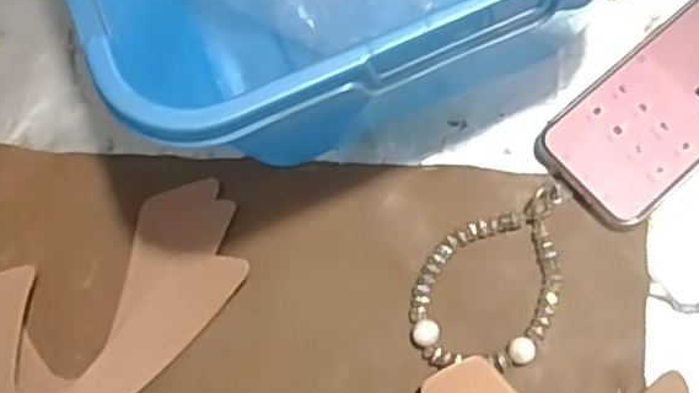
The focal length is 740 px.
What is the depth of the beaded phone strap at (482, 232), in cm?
39.8
